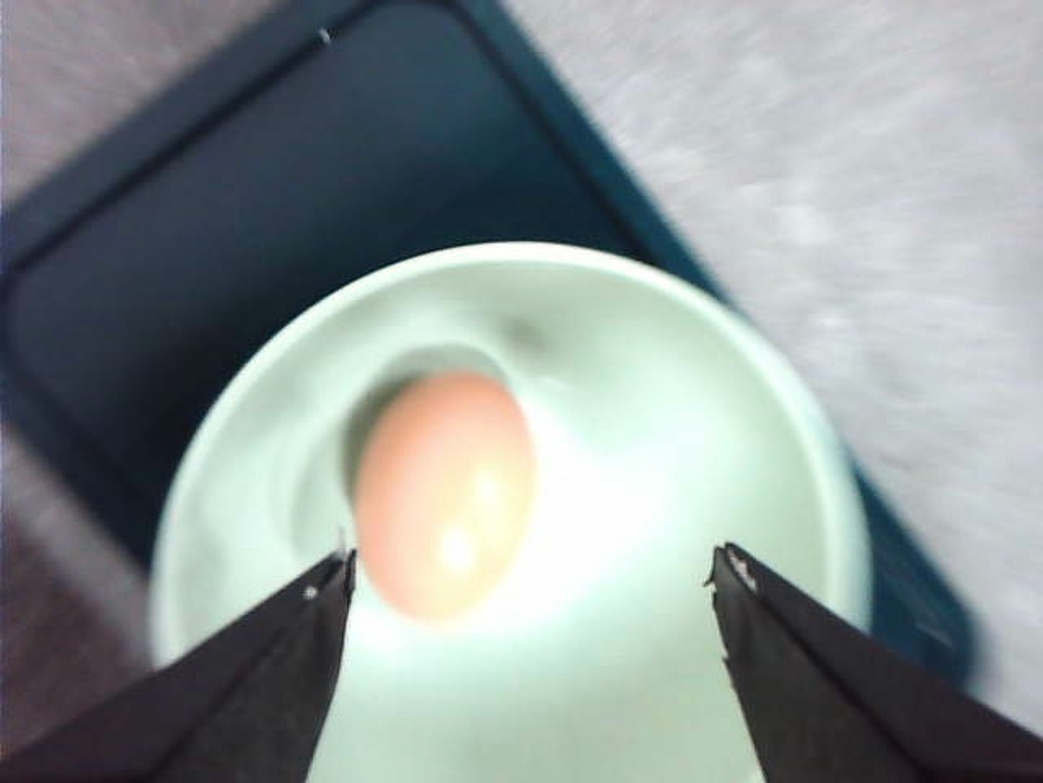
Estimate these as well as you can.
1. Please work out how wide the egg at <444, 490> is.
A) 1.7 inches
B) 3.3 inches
A
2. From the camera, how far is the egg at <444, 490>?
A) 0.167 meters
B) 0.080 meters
A
